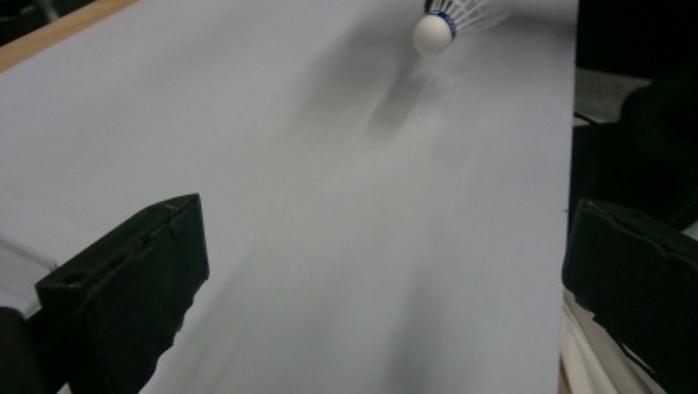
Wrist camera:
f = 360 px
1. How far does the point at <128, 304> lie from the point of view of this shot, in centimeters?
Close to 6.2 centimetres.
2. What's the difference between how far the point at <220, 46> is and how far the point at <324, 354> is from the camera, in centimeters?
Around 18.9 centimetres, I think.
3. What is the direct line distance between the point at <324, 354> and the point at <304, 82>, in centimeters?
Somewhere around 23.6 centimetres.
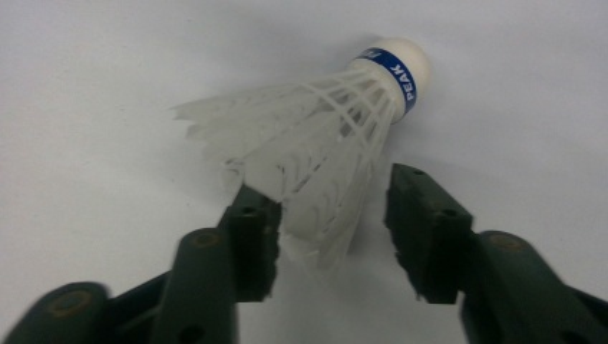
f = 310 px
4. How far does the point at <565, 207> lie from the point of view of this shot, in centimeters?
Close to 12.5 centimetres.
5. What's the difference between how far the point at <410, 36> is and how far the point at <416, 254> is from the camera, in centimeters?
Around 4.0 centimetres, I think.
6. What is the direct line distance between the point at <111, 65> and the point at <416, 254>, in centimeters?
Somewhere around 12.1 centimetres.
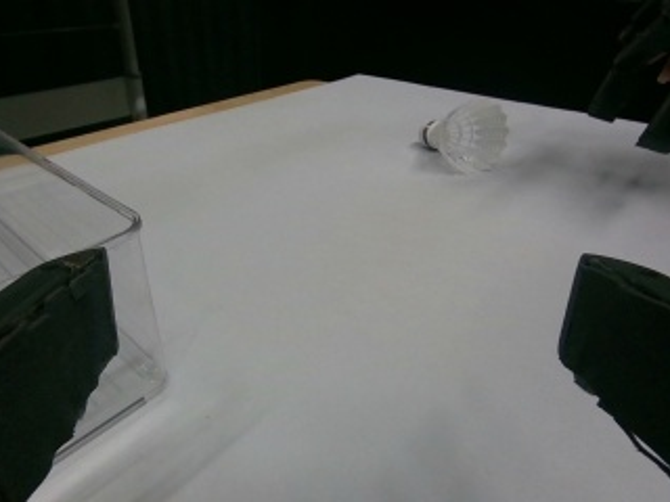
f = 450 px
7. How far does the point at <254, 38> lie from the point of view of this shot, in centimeters?
Close to 165.8 centimetres.
8. What's the difference between how far the point at <637, 203> is and how far the point at <246, 348> is from the camera, in centimeters?
Around 16.3 centimetres, I think.
9. What is the direct line distance between the point at <254, 38> and the point at <637, 203>, in centimeters?
Somewhere around 158.6 centimetres.
